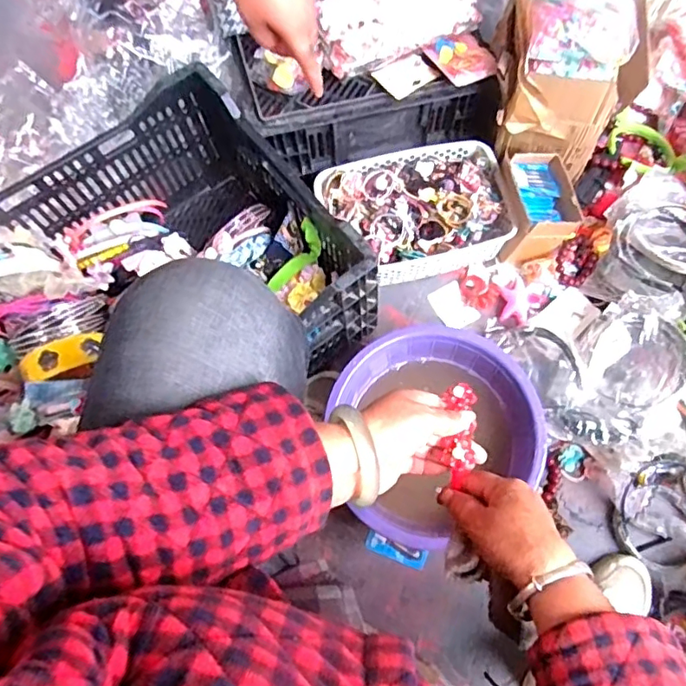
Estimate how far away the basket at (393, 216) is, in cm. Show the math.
Edge pixels: (318, 202), (496, 159)
Real size ≈ 29.5 cm
Apparent size = √((496 - 318)² + (202 - 159)²) = 183 px
Focal length ≈ 550 px
Depth = focal length × real size / apparent size = 550 × 29.5 / 183 = 88.7 cm
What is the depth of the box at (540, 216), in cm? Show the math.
Edge pixels: (517, 153), (517, 266)
Real size ≈ 18.1 cm
Apparent size = 266 - 153 = 113 px
Depth = focal length × real size / apparent size = 550 × 18.1 / 113 = 88.1 cm
